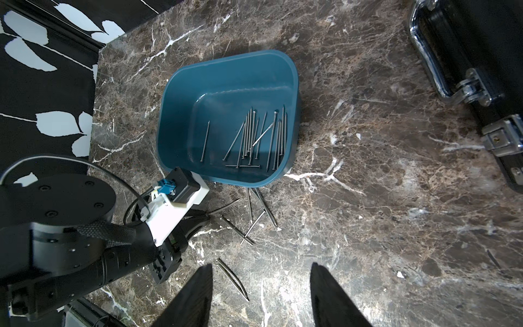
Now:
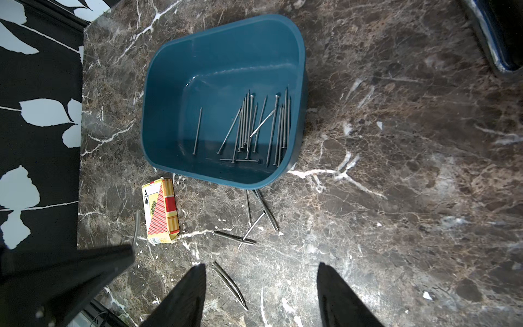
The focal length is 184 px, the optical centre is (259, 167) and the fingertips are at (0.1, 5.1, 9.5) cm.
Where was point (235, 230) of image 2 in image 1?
[238, 228]
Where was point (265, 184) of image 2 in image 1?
[265, 183]
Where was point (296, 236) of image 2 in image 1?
[292, 231]
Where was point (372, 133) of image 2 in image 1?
[353, 142]
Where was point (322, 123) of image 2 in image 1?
[313, 134]
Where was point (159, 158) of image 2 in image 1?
[171, 163]
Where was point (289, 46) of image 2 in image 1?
[285, 74]
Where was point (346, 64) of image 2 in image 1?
[331, 88]
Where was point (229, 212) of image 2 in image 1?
[233, 212]
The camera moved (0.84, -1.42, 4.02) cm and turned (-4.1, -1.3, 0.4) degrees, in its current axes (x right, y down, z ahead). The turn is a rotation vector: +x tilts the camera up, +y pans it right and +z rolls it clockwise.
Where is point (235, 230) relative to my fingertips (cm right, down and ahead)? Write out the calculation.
Match in image 1: (238, 228)
Lens distortion: small
With the camera's turn undone = (238, 228) rotated by (4.1, 1.3, -0.4) degrees = (243, 214)
Shift in y = 214 - 230 = -16 px
Pixels from centre = 214 - 167 = 47 px
Depth = (focal length * move down - pixels from centre * move ahead) / shift = (184 * (-1.42) - 47 * 4.02) / (-16) = (-261.28 - 188.94) / (-16) = -450.22 / (-16) = 28.1 cm
Right of the camera ~ -3.6 cm
Down from the camera ~ 8.9 cm
From the fingertips = (right, down, depth) - fingertips = (-3.6, 8.9, 28.1) - (0.1, 5.1, 9.5) = (-3.7, 3.8, 18.6) cm
If I closed now, would that point be between the fingertips? no
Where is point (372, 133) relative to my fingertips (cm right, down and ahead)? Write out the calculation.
Match in image 1: (353, 142)
Lens distortion: small
With the camera's turn undone = (353, 142) rotated by (4.1, 1.3, -0.4) degrees = (359, 127)
Shift in x = 359 - 372 = -13 px
Pixels from centre = 359 - 259 = 100 px
Depth = (focal length * move right - pixels from centre * move ahead) / shift = (184 * 0.84 - 100 * 4.02) / (-13) = (154.56 - 402) / (-13) = -247.44 / (-13) = 19.0 cm
Right of the camera = (x - centre x) * depth / focal length = (372 - 259) * 19.0 / 184 = 11.7 cm
Down from the camera = (y - centre y) * depth / focal length = (133 - 167) * 19.0 / 184 = -3.5 cm
From the fingertips = (right, down, depth) - fingertips = (11.7, -3.5, 19.0) - (0.1, 5.1, 9.5) = (11.6, -8.6, 9.5) cm
If I closed now, would that point be between the fingertips? no
